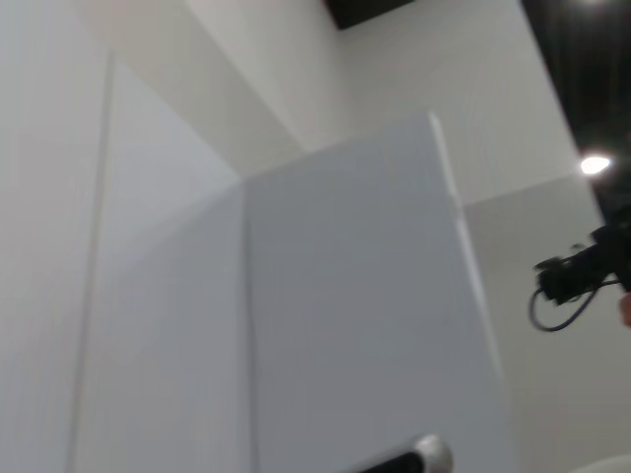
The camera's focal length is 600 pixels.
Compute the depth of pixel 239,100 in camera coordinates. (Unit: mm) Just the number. 1466
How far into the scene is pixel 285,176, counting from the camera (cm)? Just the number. 117.1
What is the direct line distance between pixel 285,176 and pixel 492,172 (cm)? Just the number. 133.1
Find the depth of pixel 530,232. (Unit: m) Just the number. 2.095
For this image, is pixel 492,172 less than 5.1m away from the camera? Yes.
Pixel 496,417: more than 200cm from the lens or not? No.
